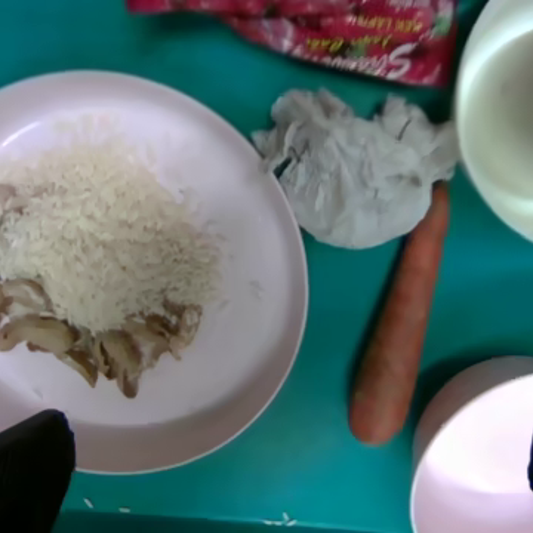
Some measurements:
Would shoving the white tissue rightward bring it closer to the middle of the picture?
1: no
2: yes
1: no

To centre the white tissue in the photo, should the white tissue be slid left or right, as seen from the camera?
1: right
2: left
2: left

